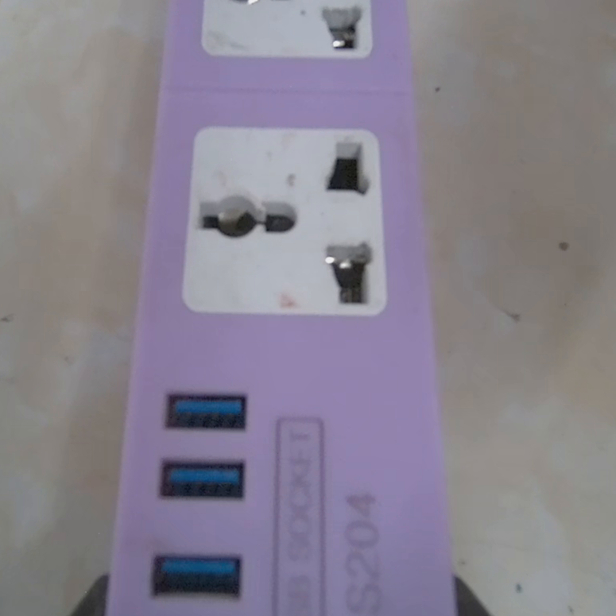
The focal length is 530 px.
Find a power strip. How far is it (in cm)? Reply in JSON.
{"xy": [283, 591], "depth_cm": 6.9}
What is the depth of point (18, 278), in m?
0.119
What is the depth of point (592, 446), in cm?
10.4
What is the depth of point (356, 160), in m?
0.091
